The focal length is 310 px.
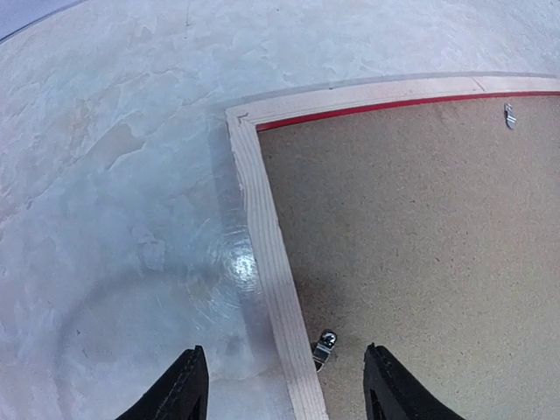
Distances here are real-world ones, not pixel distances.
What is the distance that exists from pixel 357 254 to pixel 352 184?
3.8cm

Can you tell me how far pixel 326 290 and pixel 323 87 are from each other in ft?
0.42

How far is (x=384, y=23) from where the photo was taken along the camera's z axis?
21.2 cm

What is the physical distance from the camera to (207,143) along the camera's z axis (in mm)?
179

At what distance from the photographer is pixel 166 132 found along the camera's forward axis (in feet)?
0.59

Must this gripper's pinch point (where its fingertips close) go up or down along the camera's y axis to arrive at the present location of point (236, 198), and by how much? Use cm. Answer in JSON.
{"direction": "up", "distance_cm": 5.8}

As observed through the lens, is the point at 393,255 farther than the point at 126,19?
No

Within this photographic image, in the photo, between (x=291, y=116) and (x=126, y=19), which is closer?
(x=291, y=116)

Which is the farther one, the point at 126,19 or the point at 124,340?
the point at 126,19

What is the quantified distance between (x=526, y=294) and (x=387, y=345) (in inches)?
3.99

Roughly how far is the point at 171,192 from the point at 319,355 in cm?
12.0

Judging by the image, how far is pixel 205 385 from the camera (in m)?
0.09

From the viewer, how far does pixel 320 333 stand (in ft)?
0.47

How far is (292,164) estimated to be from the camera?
167 millimetres

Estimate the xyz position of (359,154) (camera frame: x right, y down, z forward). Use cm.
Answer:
(4.4, -3.2, 16.8)

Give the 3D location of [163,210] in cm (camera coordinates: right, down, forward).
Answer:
(-6.7, 0.0, 16.8)

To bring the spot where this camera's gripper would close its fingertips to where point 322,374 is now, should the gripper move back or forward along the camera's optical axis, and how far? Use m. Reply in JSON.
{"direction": "forward", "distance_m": 0.044}

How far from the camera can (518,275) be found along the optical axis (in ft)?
0.49

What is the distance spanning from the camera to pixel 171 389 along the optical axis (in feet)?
0.22

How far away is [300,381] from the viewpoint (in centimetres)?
14.2

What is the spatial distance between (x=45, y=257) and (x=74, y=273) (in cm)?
2.8

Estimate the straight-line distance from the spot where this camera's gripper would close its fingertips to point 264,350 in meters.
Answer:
0.06

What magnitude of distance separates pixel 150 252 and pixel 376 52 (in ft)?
0.68

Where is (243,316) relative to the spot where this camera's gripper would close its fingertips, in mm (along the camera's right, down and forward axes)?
(-21, 4, 60)

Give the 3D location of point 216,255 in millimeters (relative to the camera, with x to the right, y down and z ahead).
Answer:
(-34, 24, 162)
